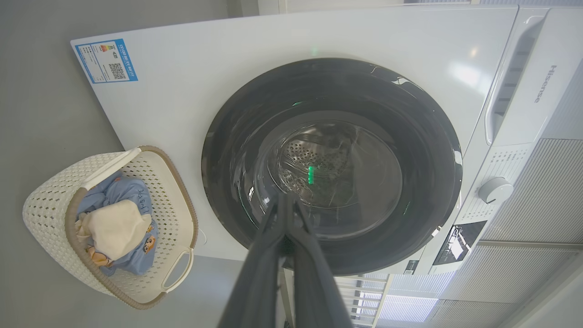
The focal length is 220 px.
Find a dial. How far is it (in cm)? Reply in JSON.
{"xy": [496, 189], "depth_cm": 38.9}
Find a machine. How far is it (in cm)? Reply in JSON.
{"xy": [182, 82], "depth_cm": 36.4}
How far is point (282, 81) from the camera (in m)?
0.318
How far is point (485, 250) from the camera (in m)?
1.704
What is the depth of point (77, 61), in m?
0.390
